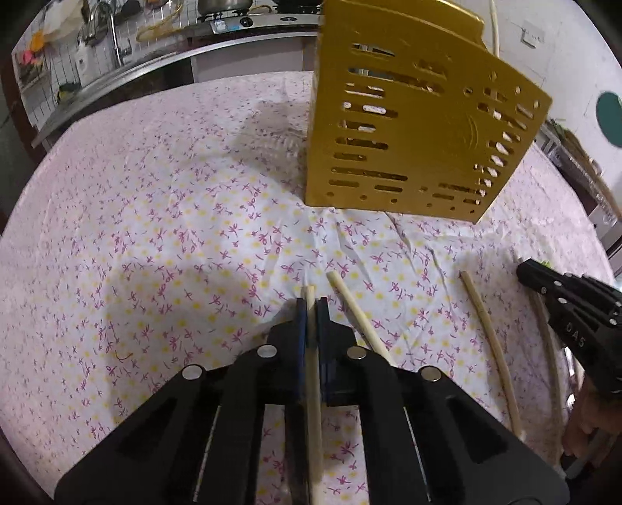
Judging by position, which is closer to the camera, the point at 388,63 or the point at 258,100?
the point at 388,63

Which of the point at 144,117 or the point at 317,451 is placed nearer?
the point at 317,451

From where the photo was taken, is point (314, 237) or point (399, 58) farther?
point (314, 237)

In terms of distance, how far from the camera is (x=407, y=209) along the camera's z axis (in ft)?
0.532

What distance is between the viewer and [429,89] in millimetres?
88

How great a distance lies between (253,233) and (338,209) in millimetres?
59

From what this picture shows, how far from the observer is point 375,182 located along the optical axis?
5.64 inches

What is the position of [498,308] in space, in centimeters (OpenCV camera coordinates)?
(13.5, 4.3, 12.9)

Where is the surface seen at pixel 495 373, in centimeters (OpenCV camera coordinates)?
(11.8, 8.0, 10.4)

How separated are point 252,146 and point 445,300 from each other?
0.189 meters

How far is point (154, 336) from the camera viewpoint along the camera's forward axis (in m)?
0.104

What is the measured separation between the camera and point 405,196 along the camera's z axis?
5.98 inches

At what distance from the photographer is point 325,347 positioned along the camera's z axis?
0.275 feet

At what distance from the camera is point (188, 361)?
100mm

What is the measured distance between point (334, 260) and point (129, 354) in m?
0.133

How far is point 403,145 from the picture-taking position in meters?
0.119

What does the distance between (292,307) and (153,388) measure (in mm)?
90
